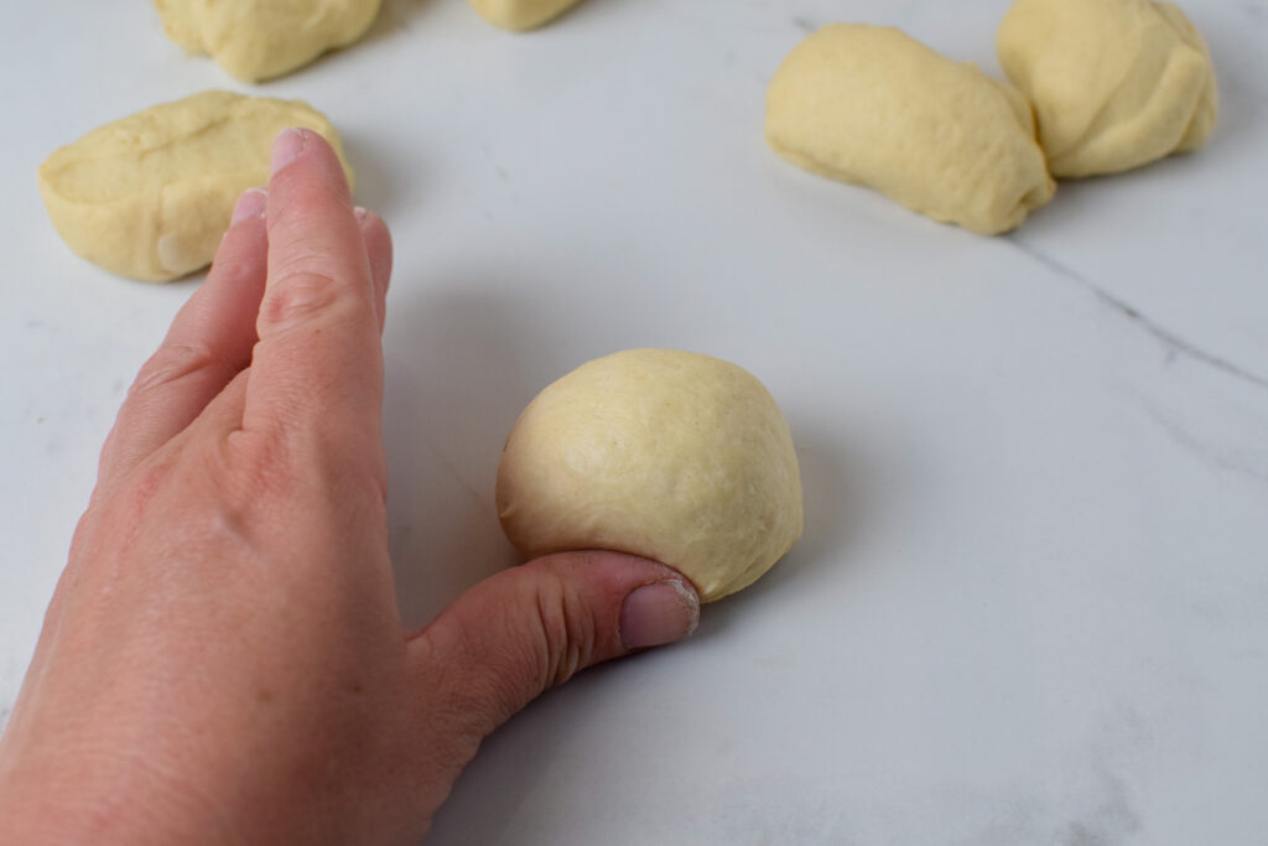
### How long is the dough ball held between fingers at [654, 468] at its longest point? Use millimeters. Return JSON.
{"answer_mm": 59}

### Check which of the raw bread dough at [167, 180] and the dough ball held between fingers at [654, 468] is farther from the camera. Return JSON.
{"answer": "raw bread dough"}

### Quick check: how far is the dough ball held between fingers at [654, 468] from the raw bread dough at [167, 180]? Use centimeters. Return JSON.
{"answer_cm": 14.8}

